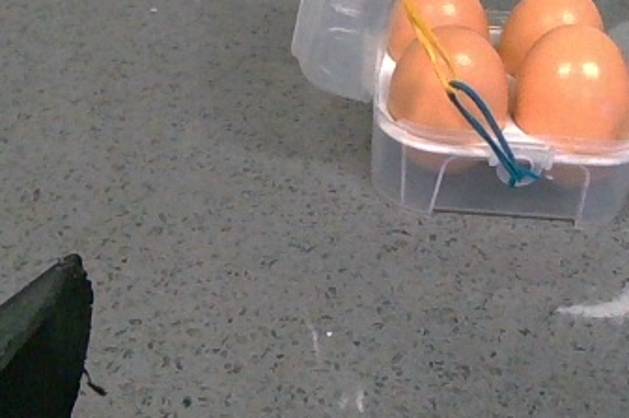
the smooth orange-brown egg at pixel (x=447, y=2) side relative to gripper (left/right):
right
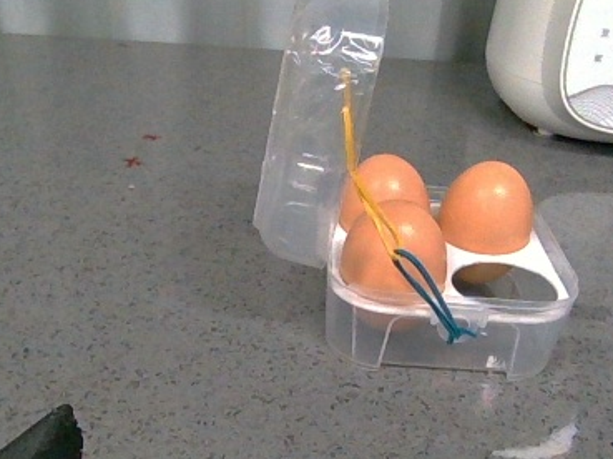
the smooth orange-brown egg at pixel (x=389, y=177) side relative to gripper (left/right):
right
